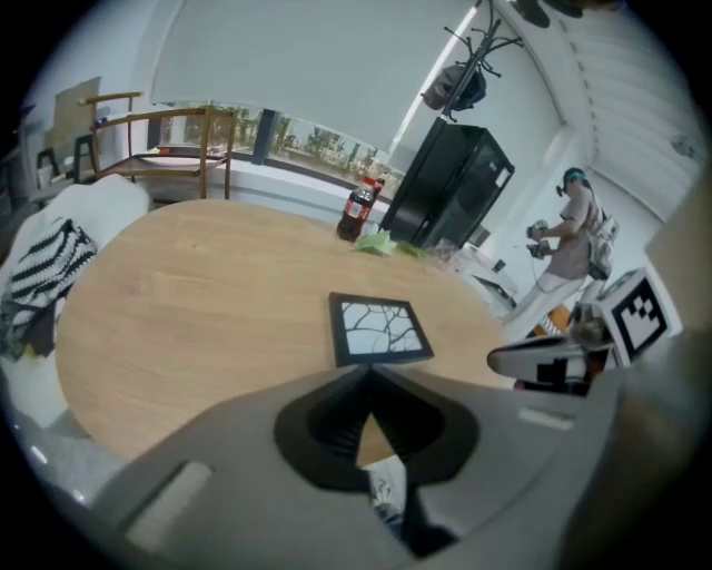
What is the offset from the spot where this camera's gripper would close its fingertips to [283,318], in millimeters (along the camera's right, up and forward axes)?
(-105, 5, 80)

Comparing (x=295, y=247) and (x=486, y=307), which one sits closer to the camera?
(x=295, y=247)

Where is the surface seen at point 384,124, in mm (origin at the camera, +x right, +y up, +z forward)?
(134, 964, 814)

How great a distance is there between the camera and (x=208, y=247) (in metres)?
0.208

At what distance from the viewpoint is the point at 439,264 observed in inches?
20.25

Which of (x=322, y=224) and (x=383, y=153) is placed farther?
(x=383, y=153)

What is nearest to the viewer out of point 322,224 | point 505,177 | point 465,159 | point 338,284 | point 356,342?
point 356,342

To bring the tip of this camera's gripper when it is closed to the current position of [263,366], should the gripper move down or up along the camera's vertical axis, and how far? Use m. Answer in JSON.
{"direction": "down", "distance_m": 0.034}

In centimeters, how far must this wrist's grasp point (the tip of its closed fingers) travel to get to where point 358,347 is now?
9.2

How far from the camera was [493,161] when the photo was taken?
576 mm

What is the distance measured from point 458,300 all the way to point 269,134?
125.9 cm

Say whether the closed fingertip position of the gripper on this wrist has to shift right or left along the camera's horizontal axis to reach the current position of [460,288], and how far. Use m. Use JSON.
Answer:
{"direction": "right", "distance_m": 0.299}

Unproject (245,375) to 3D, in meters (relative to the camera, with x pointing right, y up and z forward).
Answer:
(-0.112, -0.092, 0.128)

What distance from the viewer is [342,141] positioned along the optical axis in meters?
0.941

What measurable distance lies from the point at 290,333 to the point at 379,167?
1.314m

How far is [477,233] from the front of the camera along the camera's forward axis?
186.3 centimetres

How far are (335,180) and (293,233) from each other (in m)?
0.981

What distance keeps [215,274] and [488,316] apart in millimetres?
652

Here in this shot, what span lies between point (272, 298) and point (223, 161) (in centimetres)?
77.3

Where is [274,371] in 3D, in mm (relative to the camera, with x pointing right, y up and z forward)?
(-88, -92, 144)

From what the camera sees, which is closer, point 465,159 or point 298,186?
point 465,159

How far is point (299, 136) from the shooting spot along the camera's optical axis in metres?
0.852

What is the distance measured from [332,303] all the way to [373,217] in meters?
0.980

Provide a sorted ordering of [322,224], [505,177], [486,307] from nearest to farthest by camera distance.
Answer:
[322,224]
[486,307]
[505,177]

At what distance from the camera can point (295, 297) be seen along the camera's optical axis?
22.0 centimetres

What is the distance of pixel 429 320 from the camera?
307mm

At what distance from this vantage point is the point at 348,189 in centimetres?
114.6
